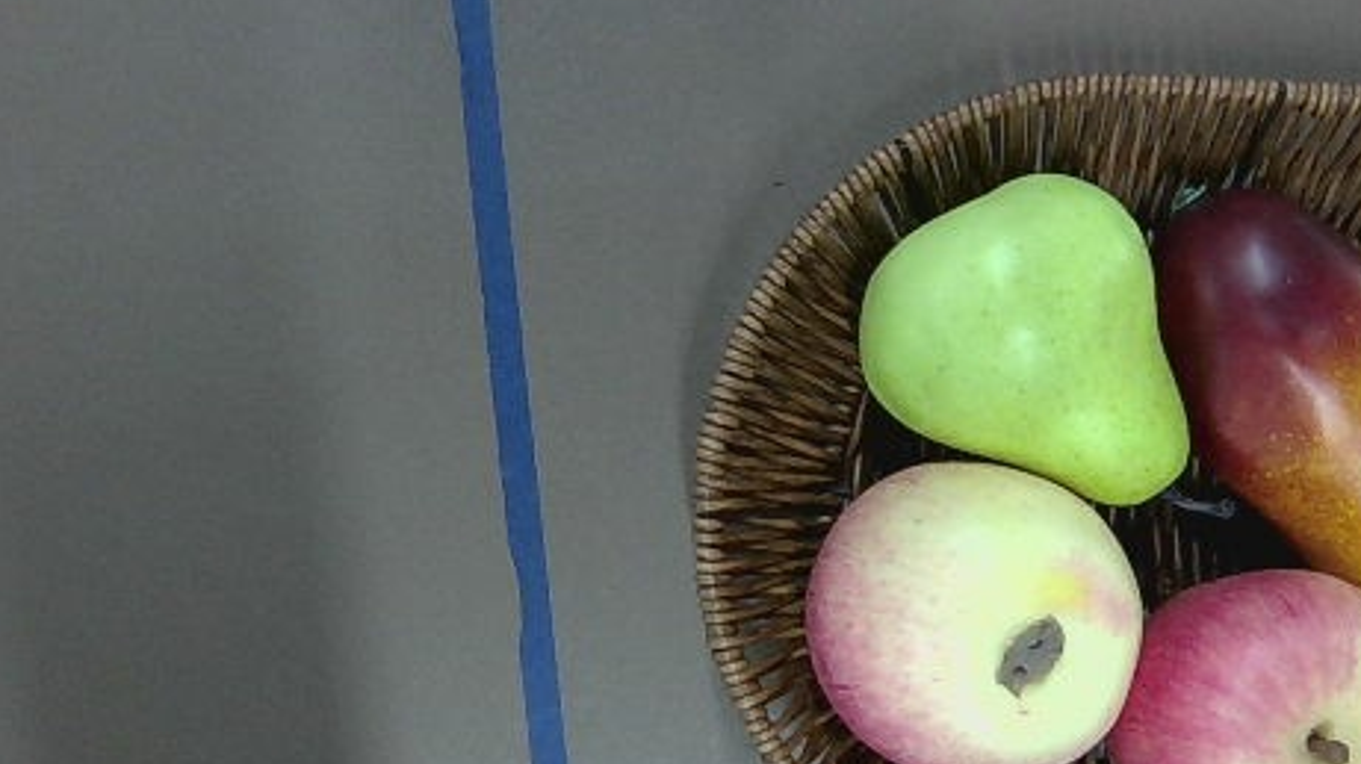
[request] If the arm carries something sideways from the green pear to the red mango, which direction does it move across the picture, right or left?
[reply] Right
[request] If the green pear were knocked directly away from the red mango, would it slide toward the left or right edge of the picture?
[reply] Left
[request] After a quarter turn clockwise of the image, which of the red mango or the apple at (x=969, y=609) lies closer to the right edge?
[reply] The red mango
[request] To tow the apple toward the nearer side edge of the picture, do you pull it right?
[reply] Yes
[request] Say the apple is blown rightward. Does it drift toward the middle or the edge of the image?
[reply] The edge
